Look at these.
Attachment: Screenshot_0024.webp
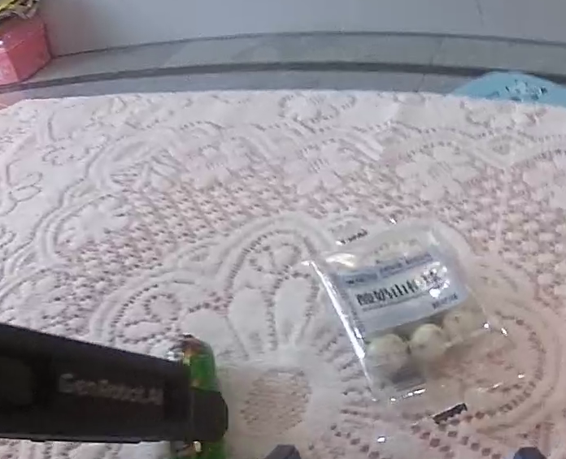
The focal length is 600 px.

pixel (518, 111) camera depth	16.0 in
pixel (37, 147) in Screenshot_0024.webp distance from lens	20.3 in
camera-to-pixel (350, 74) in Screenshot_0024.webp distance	58.2 in
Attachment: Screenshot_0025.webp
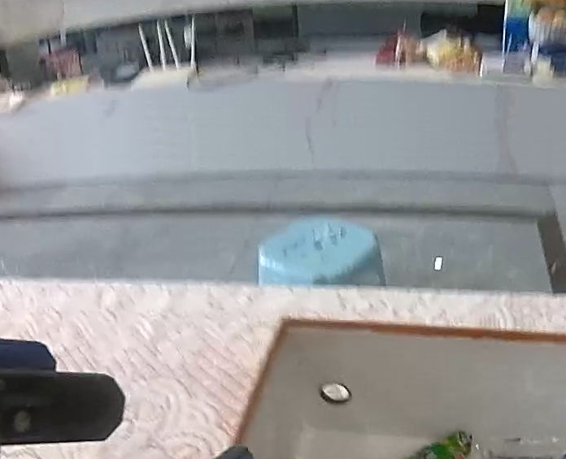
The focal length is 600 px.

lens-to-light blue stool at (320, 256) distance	46.5 in
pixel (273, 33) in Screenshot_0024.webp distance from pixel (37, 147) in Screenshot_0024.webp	53.2 in
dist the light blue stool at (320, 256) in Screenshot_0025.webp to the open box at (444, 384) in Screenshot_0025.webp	30.6 in
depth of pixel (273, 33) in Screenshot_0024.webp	69.2 in
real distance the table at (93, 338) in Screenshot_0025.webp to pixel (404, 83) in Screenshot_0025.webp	50.1 in
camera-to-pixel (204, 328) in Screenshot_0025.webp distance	23.6 in
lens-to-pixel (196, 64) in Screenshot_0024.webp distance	67.8 in
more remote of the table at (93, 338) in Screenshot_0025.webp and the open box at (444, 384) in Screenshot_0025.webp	the table
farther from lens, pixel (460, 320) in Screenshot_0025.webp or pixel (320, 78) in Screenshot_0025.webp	pixel (320, 78) in Screenshot_0025.webp
